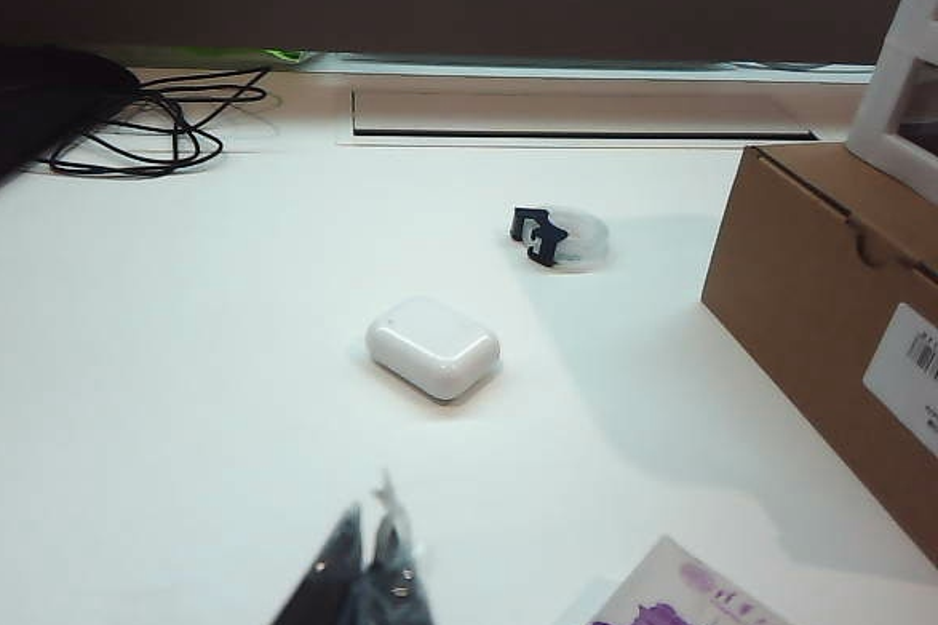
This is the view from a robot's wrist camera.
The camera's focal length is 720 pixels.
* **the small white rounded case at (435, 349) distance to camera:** 31 cm
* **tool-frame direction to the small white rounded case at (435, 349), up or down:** down
